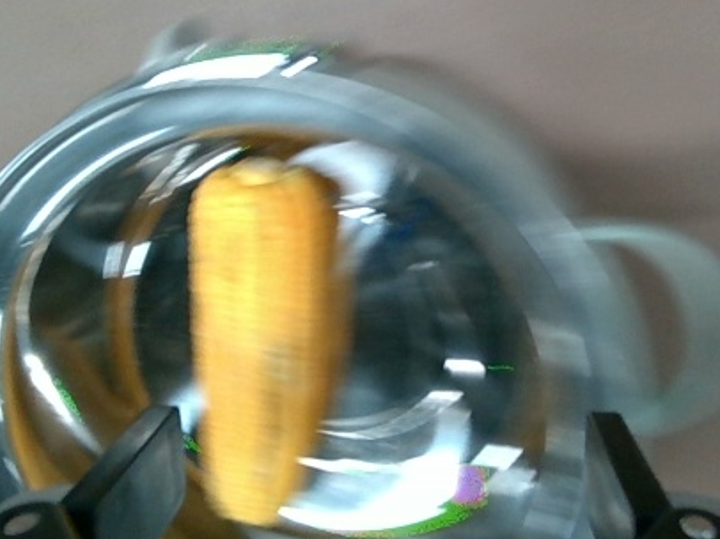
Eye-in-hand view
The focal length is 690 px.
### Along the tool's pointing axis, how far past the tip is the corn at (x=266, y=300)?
roughly 7.6 cm

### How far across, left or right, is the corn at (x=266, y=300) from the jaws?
left by 4.7 cm

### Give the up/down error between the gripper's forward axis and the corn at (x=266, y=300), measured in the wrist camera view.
up by 0.9 cm

